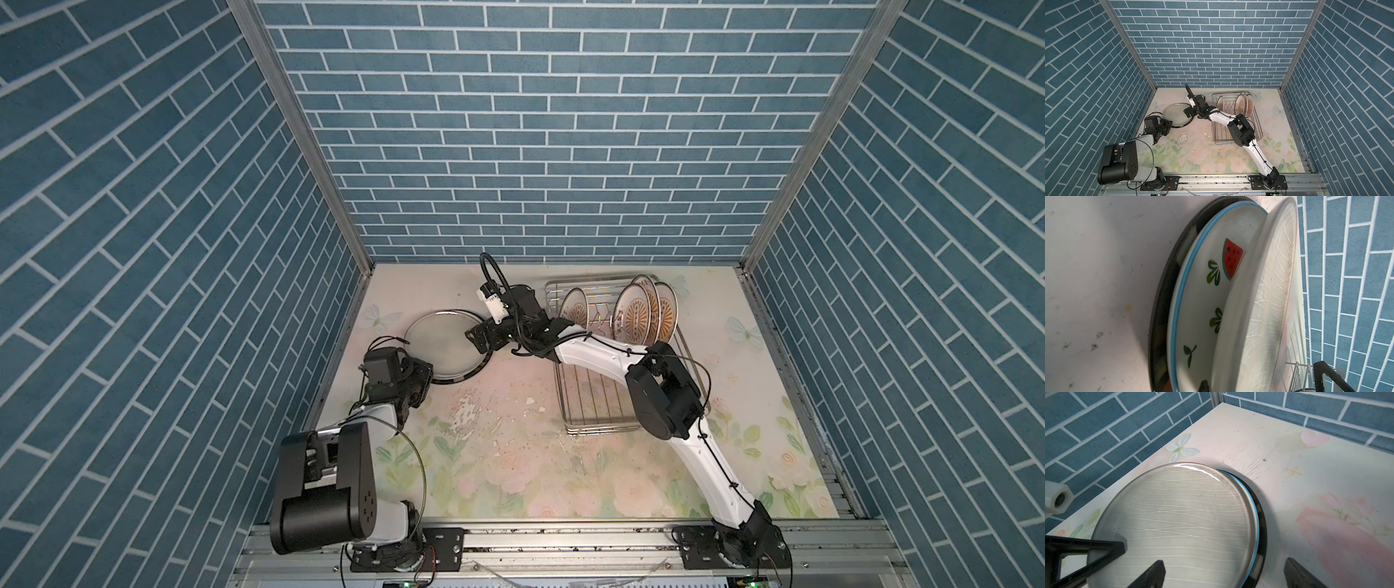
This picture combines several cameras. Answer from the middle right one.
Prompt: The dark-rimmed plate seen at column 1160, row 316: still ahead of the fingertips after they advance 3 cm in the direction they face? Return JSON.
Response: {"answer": false}

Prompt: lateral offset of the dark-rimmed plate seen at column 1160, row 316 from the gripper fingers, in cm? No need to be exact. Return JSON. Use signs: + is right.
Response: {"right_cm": -3}

